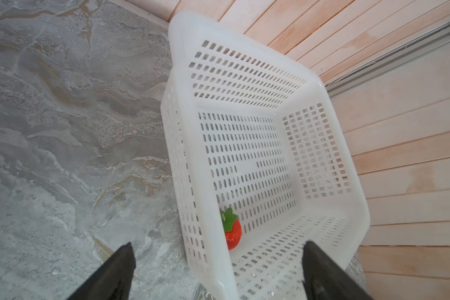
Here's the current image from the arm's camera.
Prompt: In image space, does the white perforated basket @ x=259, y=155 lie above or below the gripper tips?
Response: above

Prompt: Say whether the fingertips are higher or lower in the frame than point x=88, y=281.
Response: higher

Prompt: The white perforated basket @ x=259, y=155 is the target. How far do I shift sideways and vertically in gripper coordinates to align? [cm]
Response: right by 7.4 cm / down by 10.0 cm

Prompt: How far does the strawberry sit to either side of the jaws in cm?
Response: right by 1.7 cm

